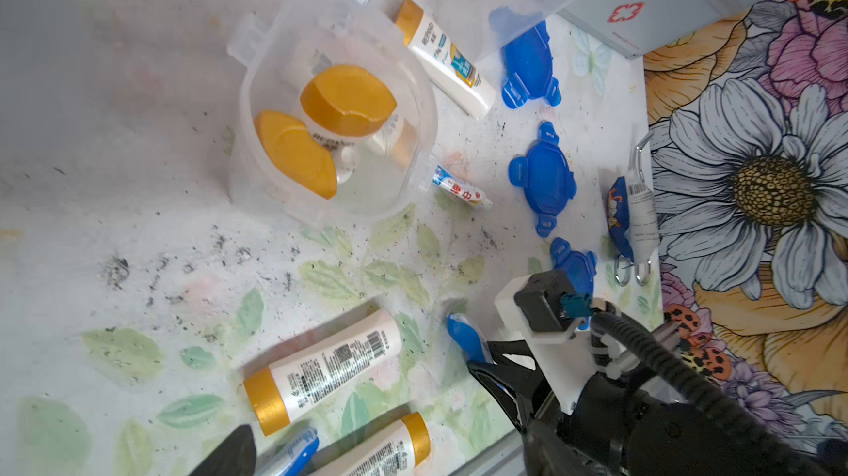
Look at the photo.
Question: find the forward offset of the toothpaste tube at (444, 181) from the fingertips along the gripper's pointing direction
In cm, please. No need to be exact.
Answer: About 23 cm.

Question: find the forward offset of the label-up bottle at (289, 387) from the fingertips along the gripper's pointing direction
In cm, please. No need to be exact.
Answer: About 10 cm.

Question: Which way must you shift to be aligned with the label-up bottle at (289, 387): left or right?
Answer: Left.

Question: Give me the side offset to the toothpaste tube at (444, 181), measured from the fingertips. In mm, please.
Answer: 46 mm right.

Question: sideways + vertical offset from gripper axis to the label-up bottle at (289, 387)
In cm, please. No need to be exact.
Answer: 7 cm left, 8 cm down.

